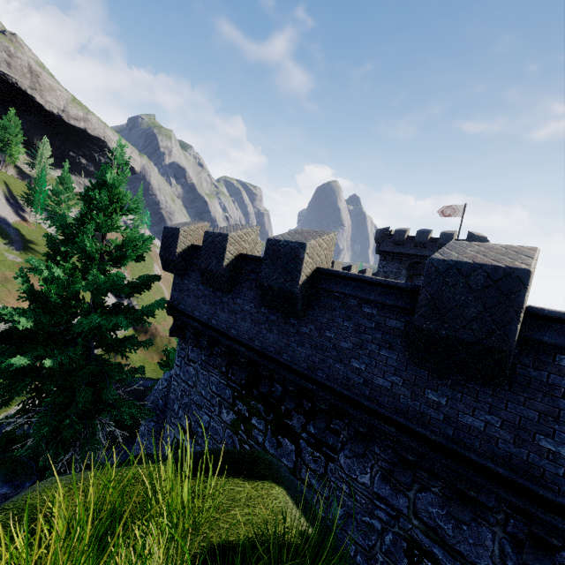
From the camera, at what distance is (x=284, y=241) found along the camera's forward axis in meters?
6.96

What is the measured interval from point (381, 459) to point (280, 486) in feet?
11.5

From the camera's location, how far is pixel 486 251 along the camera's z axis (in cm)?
480

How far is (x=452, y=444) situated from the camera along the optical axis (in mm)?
4746

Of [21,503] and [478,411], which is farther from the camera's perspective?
[478,411]

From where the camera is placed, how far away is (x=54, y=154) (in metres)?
70.1

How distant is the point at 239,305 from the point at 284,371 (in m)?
2.48

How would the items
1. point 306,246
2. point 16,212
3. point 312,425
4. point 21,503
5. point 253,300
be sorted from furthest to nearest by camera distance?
point 16,212 → point 253,300 → point 312,425 → point 306,246 → point 21,503

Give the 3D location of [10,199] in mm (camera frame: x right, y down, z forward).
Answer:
(-51577, -15799, 53500)

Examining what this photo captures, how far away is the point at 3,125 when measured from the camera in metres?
54.0

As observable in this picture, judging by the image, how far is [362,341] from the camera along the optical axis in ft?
19.6

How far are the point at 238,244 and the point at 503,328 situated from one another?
6.86 m

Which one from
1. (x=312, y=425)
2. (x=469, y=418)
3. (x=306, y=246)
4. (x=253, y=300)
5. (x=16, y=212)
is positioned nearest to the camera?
(x=469, y=418)

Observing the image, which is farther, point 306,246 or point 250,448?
point 250,448

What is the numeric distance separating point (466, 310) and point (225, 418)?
320 inches

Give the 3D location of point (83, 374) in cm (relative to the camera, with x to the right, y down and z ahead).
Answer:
(-625, 290, 888)

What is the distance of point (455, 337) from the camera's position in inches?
175

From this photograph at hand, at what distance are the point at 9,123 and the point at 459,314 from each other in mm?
79980

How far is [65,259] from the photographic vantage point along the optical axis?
10.1m

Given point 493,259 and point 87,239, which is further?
point 87,239

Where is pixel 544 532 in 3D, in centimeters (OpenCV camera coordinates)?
(378, 361, 408)

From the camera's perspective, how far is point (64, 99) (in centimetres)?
6606

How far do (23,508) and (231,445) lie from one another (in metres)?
7.28
